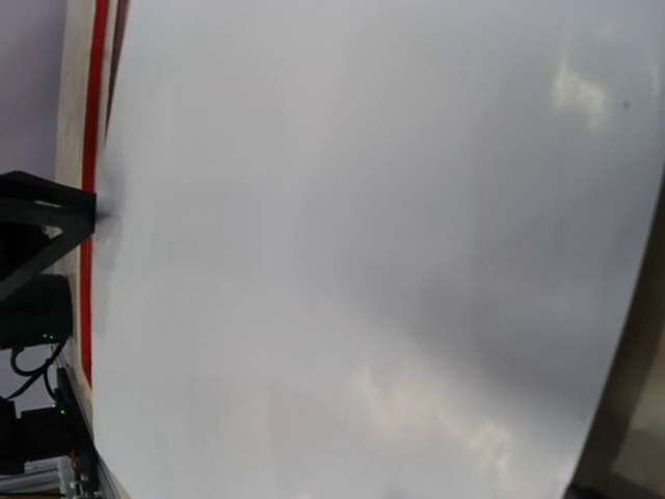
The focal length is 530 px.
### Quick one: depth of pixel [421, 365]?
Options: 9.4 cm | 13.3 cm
13.3 cm

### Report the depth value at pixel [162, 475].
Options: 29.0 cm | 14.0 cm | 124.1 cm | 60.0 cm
29.0 cm

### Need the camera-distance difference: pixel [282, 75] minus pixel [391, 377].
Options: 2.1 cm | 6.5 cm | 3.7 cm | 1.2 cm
3.7 cm

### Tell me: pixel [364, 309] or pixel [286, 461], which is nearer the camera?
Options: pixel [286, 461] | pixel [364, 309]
pixel [364, 309]

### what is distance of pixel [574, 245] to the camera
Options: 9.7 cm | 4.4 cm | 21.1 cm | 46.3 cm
9.7 cm

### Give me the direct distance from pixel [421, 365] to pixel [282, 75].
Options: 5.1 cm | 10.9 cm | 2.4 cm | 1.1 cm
10.9 cm

